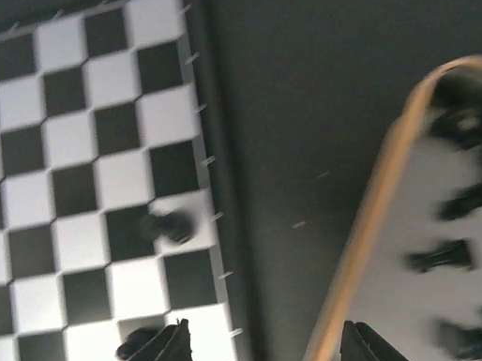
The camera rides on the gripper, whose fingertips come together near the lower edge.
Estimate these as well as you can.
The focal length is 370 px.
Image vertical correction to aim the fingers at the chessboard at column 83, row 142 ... up
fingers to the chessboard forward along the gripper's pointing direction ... 0.14 m
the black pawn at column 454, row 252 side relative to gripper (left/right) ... right
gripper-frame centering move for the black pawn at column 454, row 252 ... 0.10 m to the right; 0.03 m down
